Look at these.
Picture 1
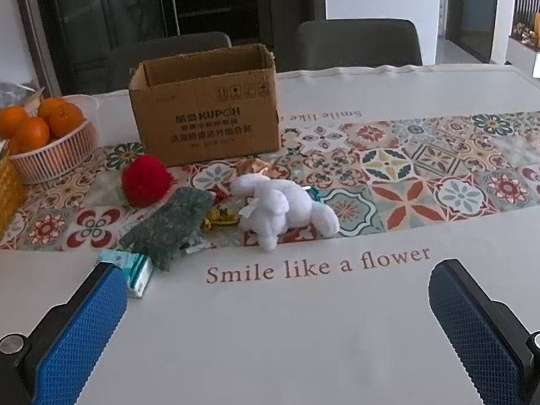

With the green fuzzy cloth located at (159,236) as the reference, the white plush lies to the right in the picture.
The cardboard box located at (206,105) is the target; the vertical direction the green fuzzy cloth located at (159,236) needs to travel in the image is up.
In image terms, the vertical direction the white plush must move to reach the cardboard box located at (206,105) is up.
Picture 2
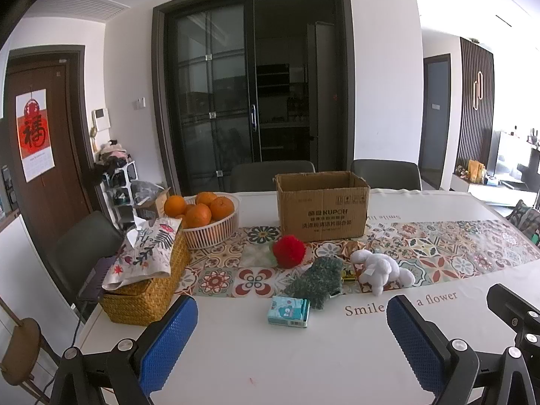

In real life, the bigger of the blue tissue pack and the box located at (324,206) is the box.
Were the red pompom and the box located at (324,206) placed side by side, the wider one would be the box.
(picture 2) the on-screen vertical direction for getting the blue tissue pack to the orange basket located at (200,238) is up
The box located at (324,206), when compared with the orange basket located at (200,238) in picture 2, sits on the right.
